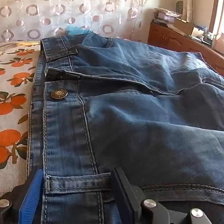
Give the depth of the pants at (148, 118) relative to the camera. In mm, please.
170 mm
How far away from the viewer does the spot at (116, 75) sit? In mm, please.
220 mm
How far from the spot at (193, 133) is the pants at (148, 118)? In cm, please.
4.9 cm
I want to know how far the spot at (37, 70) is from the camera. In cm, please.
24.3 cm
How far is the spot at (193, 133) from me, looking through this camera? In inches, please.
5.8 in
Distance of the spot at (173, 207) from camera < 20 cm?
Yep
